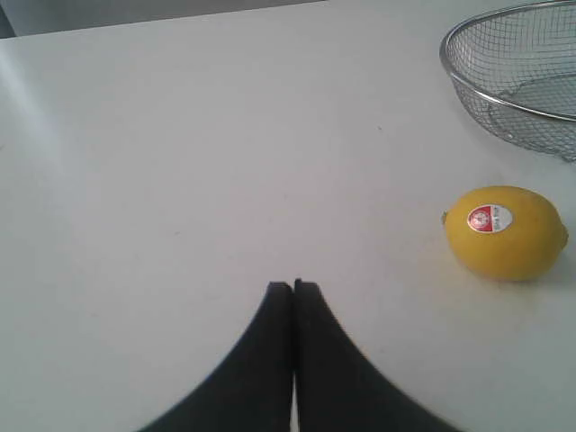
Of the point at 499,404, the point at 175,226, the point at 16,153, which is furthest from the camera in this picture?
the point at 16,153

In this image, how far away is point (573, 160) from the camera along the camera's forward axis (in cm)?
35.1

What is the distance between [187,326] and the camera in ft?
0.864

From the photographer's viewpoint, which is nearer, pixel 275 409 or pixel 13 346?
pixel 275 409

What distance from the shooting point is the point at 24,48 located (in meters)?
0.621

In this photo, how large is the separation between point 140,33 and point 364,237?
19.19 inches

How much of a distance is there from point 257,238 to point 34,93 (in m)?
0.365

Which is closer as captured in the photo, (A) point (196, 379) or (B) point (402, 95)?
(A) point (196, 379)

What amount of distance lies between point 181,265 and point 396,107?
0.861 feet

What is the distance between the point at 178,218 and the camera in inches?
13.27

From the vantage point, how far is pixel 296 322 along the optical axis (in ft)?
0.305

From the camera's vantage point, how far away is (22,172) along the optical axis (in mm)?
396

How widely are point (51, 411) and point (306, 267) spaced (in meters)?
0.160

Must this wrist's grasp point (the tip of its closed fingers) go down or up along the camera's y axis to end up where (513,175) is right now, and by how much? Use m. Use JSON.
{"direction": "up", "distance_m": 0.048}

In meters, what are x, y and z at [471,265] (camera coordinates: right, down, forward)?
(0.109, 0.041, 0.264)

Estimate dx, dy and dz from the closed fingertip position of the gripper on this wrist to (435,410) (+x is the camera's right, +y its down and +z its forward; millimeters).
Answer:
(71, 73, 98)

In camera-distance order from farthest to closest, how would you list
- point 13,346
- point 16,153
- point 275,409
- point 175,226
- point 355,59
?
point 355,59 → point 16,153 → point 175,226 → point 13,346 → point 275,409

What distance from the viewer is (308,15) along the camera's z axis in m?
0.638

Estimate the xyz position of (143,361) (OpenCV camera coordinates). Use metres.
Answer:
(-0.079, 0.092, 0.248)

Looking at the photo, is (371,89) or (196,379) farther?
(371,89)

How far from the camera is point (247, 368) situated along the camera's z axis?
76 mm

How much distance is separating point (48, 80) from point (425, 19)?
19.04 inches

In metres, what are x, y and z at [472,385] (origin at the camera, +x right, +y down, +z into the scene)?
(0.094, 0.096, 0.226)

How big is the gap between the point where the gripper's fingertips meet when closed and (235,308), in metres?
0.159

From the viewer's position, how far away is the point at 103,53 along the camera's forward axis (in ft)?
1.925

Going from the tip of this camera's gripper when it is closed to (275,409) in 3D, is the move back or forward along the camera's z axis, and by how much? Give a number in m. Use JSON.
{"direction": "back", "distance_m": 0.055}

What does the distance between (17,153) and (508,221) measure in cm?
41.8
